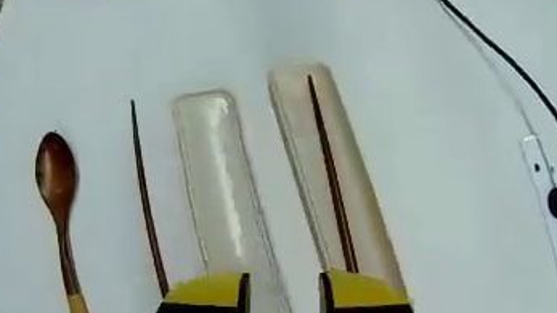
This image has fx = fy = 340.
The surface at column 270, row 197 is zero centimetres above the table.
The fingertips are thirteen centimetres off the table.
